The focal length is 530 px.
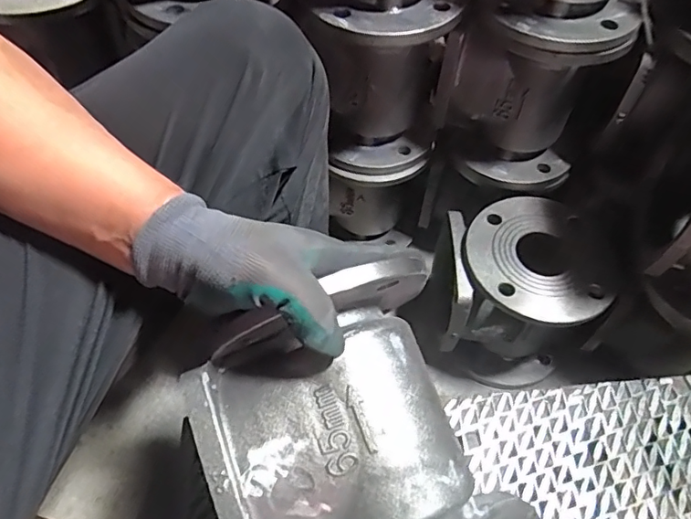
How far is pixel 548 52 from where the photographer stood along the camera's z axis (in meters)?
0.52

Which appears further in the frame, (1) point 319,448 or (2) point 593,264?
(2) point 593,264

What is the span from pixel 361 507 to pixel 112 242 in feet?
0.73

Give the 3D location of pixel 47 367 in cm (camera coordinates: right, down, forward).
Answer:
(-19.9, 7.2, 35.6)

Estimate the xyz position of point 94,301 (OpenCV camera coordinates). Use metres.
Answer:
(-0.175, 0.029, 0.371)

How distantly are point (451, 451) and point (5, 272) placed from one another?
1.052 feet

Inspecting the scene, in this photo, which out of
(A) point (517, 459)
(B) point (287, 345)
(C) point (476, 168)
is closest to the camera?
(B) point (287, 345)

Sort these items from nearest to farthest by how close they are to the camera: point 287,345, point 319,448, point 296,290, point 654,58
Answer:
1. point 296,290
2. point 319,448
3. point 287,345
4. point 654,58

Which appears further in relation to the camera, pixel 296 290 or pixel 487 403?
pixel 487 403

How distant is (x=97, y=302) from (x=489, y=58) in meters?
0.46

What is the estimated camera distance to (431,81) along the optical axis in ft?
2.70

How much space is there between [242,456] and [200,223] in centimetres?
14.6

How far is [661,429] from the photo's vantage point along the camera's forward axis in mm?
515

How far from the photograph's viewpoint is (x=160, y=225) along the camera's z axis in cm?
31.5

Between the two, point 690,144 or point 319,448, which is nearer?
point 319,448

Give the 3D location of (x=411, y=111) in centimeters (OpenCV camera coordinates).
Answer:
(8.5, -19.3, 69.7)

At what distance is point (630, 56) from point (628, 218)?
232 mm

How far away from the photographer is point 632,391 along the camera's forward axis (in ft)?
1.74

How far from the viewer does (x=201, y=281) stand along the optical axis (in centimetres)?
31.7

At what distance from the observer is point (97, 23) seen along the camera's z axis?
60.7 centimetres

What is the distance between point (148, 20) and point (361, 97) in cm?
23.5

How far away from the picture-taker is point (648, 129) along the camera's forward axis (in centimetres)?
62.8

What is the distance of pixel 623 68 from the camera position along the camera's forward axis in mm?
567
